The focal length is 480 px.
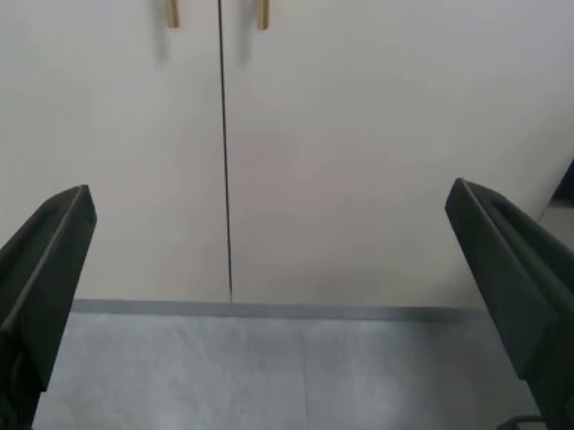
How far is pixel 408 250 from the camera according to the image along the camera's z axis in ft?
2.353

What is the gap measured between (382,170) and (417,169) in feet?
0.140

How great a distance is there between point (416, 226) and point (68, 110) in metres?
0.473

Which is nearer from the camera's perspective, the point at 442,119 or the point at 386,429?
the point at 442,119

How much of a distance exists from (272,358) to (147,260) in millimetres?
302

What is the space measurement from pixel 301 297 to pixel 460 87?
1.335 feet

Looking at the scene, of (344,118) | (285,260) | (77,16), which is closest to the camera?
(77,16)

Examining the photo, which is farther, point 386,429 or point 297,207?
point 386,429

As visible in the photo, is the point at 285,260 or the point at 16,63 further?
the point at 285,260

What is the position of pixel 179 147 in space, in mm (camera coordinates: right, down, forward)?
(-129, -81, 564)

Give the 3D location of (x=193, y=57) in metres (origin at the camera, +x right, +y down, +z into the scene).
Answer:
(-0.098, -0.162, 0.488)

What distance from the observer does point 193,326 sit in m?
0.882

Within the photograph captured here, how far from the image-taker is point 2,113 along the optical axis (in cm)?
51.3

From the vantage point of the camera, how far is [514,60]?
51.3 centimetres

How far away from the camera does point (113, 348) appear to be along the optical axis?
0.839 metres

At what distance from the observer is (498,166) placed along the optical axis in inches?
24.08

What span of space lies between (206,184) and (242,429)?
41.9 centimetres

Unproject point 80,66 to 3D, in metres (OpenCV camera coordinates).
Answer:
(-0.217, -0.156, 0.482)

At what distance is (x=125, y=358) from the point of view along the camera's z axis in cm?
82.9

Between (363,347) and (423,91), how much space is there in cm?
51.0

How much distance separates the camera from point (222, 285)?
2.484ft

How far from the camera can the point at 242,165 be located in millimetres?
589

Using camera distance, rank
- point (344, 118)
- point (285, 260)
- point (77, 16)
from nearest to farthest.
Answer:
point (77, 16) < point (344, 118) < point (285, 260)
